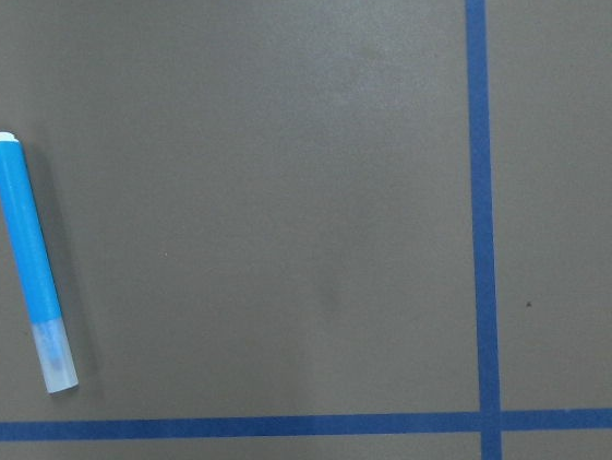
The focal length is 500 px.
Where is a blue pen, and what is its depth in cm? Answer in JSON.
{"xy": [4, 149], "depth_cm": 25.2}
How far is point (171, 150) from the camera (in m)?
0.261
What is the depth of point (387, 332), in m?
0.253
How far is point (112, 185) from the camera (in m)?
0.262
